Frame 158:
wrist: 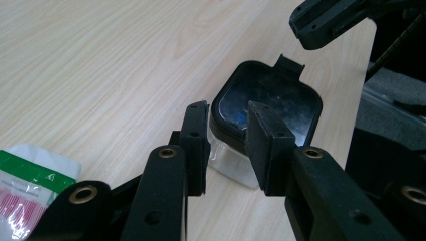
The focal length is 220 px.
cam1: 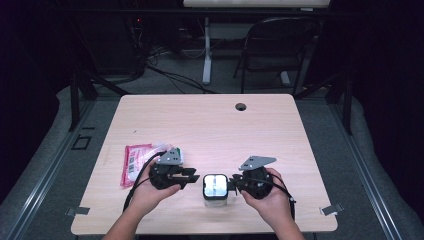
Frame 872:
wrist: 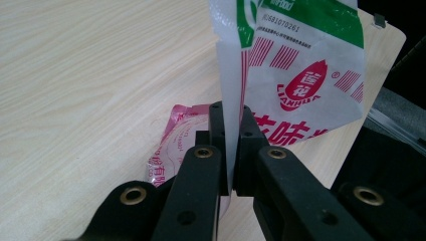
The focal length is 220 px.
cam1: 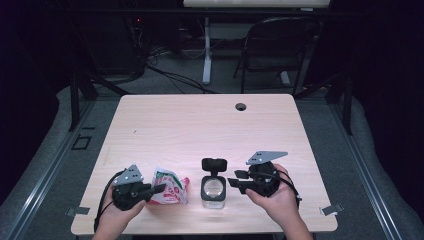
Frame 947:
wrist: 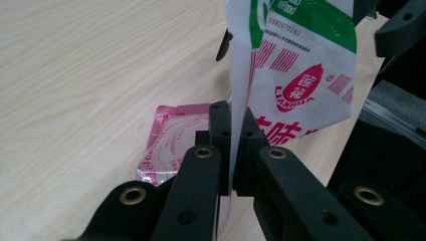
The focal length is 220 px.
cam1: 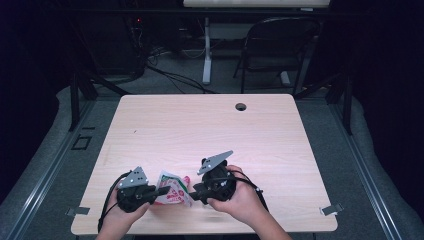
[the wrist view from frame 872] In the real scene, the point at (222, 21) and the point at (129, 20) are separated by 30 centimetres, point to point.
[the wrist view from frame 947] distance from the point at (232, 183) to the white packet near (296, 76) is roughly 8 centimetres
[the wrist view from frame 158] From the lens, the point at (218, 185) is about 21 centimetres away.
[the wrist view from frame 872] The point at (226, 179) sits 8 centimetres from the camera.
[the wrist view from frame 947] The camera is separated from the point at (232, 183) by 9 centimetres.
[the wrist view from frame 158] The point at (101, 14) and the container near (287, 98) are 30 centimetres apart.
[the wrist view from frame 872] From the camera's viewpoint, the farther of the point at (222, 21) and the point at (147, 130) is the point at (147, 130).
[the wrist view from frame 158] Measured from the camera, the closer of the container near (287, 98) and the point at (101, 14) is the container near (287, 98).
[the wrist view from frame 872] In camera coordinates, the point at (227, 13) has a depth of 6 centimetres.
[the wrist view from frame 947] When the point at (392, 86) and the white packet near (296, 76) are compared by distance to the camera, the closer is the white packet near (296, 76).
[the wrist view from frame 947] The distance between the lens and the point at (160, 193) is 6 centimetres.
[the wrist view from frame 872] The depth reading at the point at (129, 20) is 31 centimetres.
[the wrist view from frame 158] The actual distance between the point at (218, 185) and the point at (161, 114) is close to 10 centimetres.
